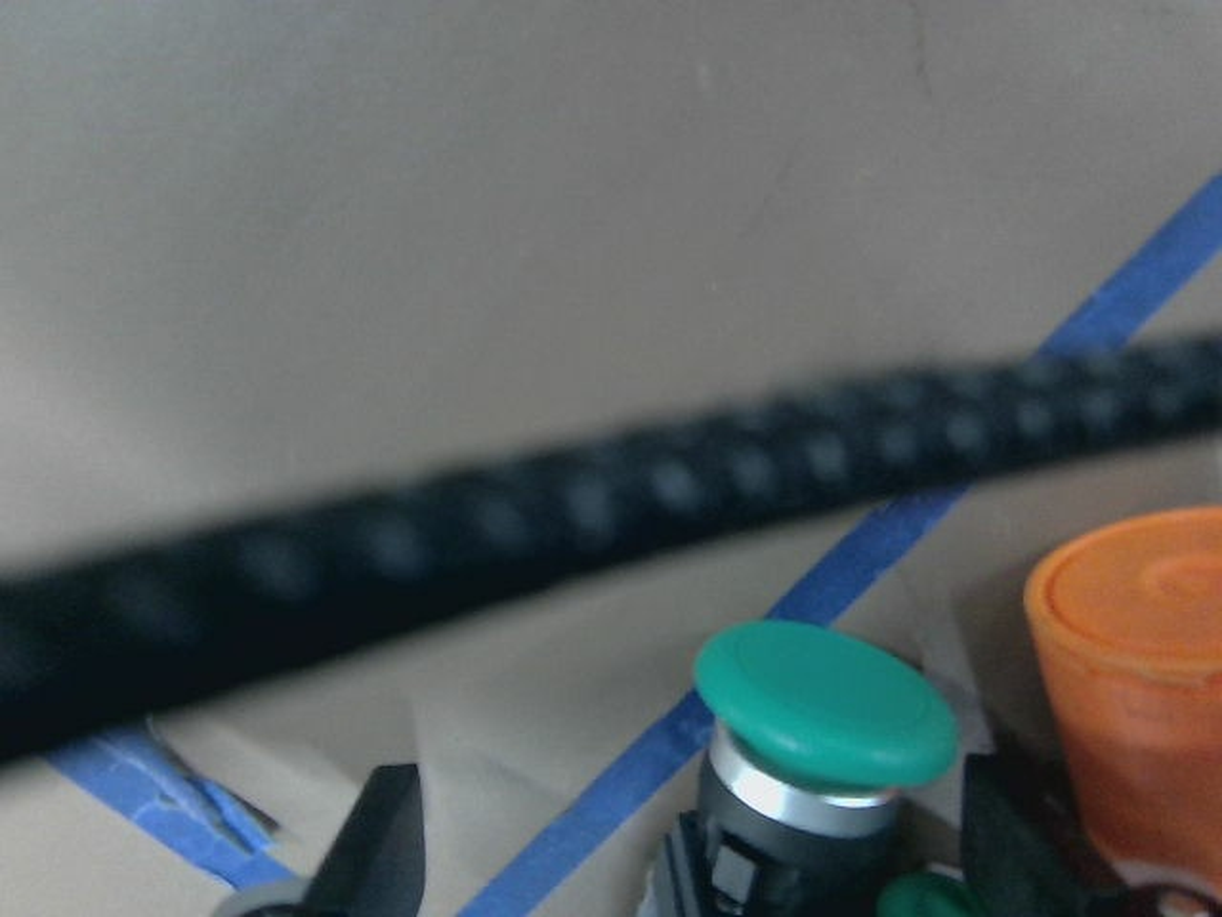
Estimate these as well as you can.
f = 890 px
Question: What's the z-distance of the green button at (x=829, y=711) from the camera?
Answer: 12 cm

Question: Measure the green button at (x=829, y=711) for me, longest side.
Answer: 4 cm

